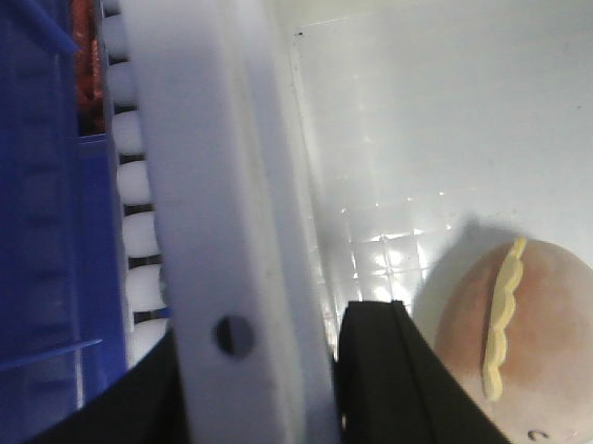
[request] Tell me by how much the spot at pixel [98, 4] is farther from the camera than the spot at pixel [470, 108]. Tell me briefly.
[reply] By about 7.1 cm.
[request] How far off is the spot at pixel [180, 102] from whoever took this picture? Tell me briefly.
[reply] Depth: 6.3 cm.
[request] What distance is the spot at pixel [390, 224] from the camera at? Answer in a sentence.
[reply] The spot at pixel [390, 224] sits about 29.6 cm away.
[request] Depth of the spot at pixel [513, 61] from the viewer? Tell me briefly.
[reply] Around 29.8 cm.
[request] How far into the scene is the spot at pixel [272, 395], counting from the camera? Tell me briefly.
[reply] 6.7 cm.
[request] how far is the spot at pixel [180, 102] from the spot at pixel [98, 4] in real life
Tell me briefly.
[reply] Best guess: 35.9 cm.
